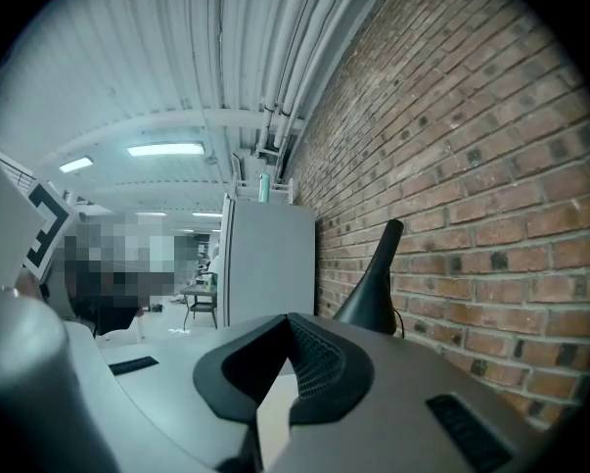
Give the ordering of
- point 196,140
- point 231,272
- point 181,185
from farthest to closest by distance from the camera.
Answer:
1. point 181,185
2. point 196,140
3. point 231,272

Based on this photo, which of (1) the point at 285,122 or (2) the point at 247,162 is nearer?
(1) the point at 285,122

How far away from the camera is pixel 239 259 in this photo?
2.423 feet

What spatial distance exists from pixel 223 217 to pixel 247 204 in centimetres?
15.0

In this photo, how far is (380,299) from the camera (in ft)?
0.812

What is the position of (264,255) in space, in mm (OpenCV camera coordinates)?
(-163, 100, 779)

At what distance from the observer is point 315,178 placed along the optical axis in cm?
109.5

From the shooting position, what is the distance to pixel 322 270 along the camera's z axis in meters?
0.903

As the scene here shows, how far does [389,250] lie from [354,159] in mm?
548

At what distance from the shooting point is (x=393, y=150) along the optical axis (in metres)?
0.427

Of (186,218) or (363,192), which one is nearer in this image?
(363,192)

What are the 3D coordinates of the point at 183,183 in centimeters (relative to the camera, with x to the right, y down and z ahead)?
(-246.5, -118.3, 272.4)

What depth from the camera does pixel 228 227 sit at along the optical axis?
29.36 inches

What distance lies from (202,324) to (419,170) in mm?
3112

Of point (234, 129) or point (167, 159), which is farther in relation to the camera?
point (167, 159)

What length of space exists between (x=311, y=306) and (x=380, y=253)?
63.4cm

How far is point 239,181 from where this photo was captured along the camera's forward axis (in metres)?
1.320

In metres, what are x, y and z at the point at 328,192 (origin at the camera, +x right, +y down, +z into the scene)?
(0.210, -0.279, 0.904)

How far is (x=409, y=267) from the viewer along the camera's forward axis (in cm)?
37.2

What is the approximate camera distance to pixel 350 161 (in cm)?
67.8

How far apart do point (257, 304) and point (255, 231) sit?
1.272 ft

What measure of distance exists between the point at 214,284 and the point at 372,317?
239.9 centimetres

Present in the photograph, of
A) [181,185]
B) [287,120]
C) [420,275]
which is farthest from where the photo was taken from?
[181,185]
